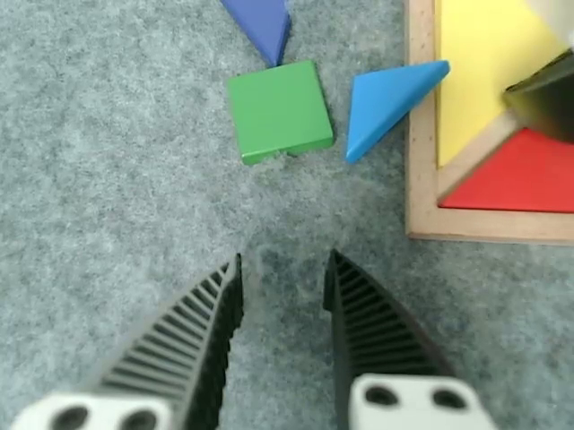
### need width of the green square located at column 280, row 114
A: 1.4 in
B: 0.7 in
C: 0.4 in
A

### Find the depth of the large red wooden triangle located at column 529, row 175.
A: 3.4 in
B: 5.6 in
B

### From the camera, how far is the blue triangle located at column 386, row 94?
A: 3.3 in
B: 5.8 in
B

### How far is the green square located at column 280, row 114 located from the blue triangle located at column 386, row 94?
A: 0.8 in
B: 1.6 in
C: 0.4 in
B

